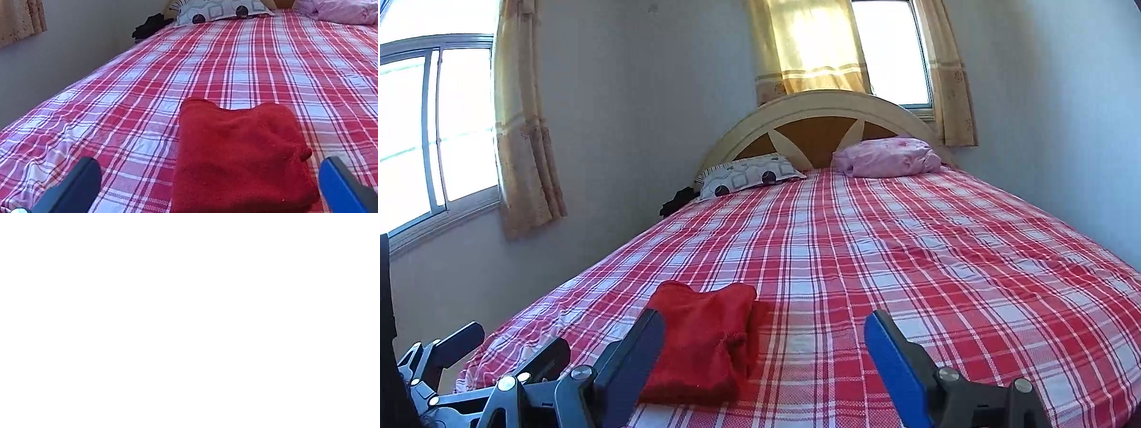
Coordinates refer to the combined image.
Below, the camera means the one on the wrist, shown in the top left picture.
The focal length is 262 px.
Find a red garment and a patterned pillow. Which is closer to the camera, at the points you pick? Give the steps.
Red garment: pixel (241, 160), depth ≈ 34.1 cm
Patterned pillow: pixel (220, 5), depth ≈ 154.4 cm
Compare the depths: 34.1 < 154.4
Closer: red garment
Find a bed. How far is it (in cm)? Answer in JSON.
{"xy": [365, 91], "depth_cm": 58.7}
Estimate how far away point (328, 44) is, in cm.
97.6
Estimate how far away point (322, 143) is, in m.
0.427
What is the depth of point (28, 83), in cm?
128.1
